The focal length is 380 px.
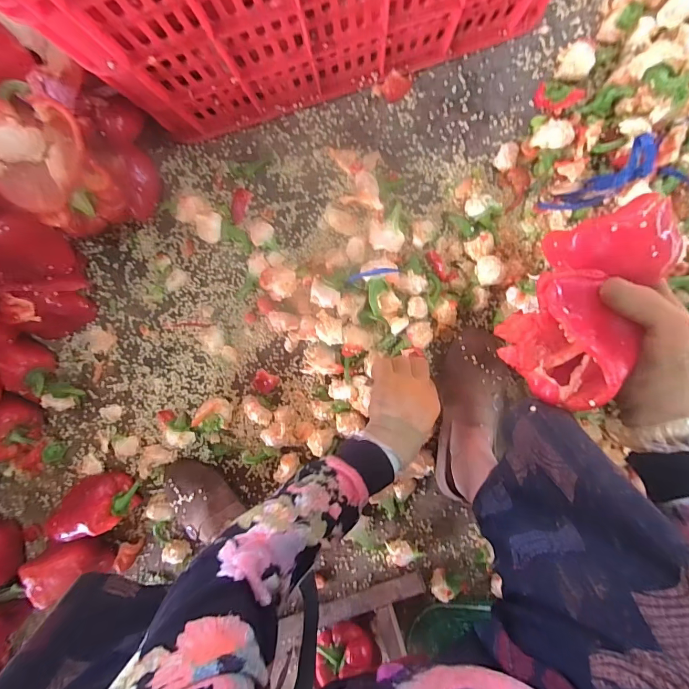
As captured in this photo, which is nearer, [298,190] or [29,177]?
[29,177]

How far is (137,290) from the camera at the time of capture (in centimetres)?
56.6

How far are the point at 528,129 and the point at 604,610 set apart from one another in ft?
1.72

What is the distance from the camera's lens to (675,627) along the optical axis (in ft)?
0.56

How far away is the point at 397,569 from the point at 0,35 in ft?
2.69

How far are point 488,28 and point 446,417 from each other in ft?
1.59

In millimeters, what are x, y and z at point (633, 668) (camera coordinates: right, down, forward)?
(127, 143, 169)

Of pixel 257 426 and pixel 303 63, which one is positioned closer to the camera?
pixel 303 63

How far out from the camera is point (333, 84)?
491 millimetres

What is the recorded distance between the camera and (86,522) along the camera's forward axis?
1.790 ft

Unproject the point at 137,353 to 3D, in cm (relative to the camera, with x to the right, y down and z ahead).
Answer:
(-31.3, 1.4, 57.9)

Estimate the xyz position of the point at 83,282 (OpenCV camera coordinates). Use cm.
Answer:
(-37.4, -8.9, 55.0)

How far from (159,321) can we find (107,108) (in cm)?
26.9

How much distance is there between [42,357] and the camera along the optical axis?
1.846 feet

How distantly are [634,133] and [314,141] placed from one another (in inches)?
15.02

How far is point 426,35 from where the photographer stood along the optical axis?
449 mm

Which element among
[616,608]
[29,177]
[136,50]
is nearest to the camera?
[616,608]

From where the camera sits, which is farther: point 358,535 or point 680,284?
point 358,535

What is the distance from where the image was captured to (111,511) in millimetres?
560

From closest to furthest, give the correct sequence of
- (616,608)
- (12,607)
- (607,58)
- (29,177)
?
(616,608) → (29,177) → (607,58) → (12,607)

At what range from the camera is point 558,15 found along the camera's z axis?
1.564 feet

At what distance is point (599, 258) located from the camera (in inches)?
13.23

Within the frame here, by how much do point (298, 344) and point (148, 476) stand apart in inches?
12.71
